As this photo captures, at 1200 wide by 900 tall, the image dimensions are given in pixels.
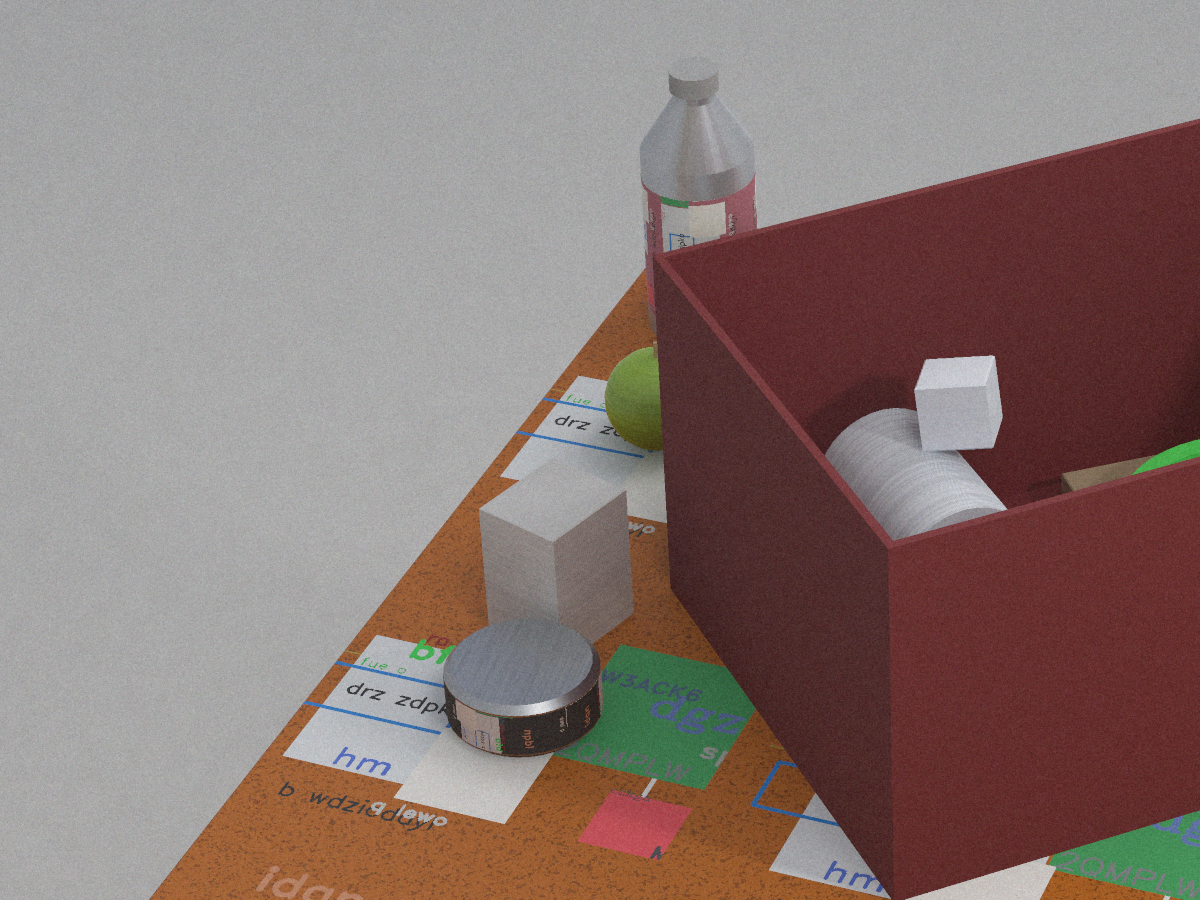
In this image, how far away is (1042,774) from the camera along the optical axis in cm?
203.3

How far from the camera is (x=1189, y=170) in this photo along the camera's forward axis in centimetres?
225.3

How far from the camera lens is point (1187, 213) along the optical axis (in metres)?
2.269

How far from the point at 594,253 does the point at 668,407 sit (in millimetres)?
1995

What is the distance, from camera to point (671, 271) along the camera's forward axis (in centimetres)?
213.8

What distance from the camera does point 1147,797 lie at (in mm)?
2069

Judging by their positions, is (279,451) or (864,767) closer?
(864,767)

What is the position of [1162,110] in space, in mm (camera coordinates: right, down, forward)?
(609, -368, 4365)

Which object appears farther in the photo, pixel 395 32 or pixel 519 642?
pixel 395 32

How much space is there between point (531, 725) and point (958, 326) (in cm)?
33.8

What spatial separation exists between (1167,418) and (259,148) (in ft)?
7.213

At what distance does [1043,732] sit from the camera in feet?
6.621

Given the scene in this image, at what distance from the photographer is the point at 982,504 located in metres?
2.148

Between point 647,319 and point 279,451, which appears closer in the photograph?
point 647,319

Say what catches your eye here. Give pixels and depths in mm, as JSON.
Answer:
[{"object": "can", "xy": [523, 688], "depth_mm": 2148}]

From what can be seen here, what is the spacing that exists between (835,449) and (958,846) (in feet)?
0.906

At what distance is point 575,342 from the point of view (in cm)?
403.9

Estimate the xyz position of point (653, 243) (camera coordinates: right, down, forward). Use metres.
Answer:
(0.033, -0.126, 2.458)
